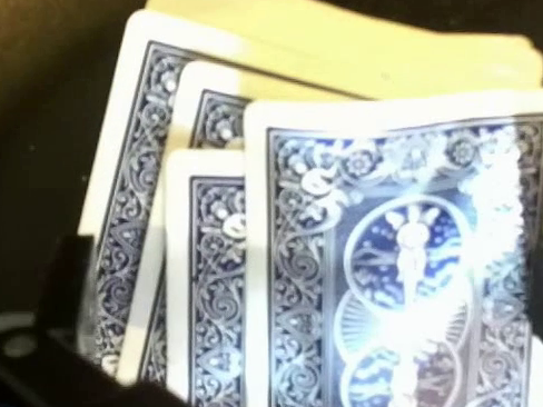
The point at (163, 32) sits 15.1 cm from the camera.
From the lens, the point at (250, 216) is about 15.2 cm away.
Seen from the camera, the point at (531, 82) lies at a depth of 15.6 cm.
